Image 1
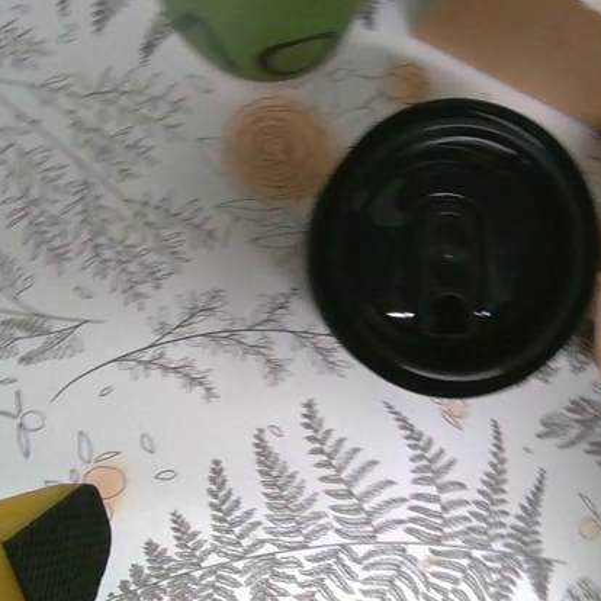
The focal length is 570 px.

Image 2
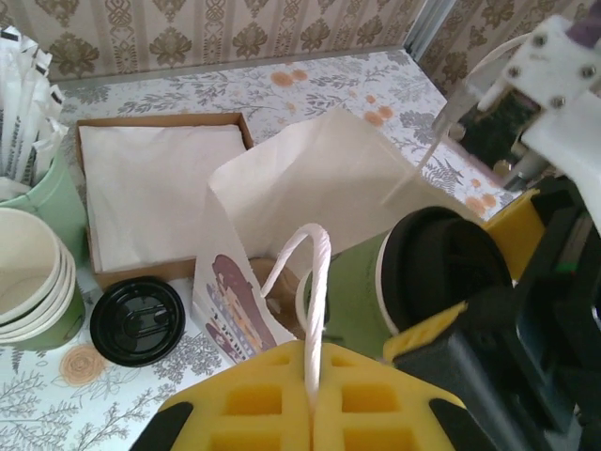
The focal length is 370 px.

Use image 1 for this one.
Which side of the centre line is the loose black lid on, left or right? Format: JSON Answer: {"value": "right"}
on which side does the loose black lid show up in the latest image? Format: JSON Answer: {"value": "left"}
